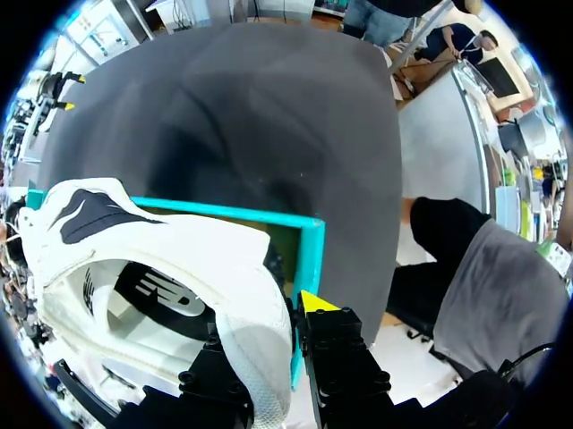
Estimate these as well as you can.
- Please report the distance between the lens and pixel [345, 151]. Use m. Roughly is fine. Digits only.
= 0.38
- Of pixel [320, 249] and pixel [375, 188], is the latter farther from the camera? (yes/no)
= yes
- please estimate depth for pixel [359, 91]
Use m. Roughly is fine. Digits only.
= 0.39
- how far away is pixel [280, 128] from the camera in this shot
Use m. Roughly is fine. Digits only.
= 0.37
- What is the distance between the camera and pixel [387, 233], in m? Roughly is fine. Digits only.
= 0.39
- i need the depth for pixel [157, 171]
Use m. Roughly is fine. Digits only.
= 0.35
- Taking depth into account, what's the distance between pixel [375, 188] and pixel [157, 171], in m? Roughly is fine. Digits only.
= 0.50
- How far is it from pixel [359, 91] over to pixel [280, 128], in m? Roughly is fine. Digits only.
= 0.25
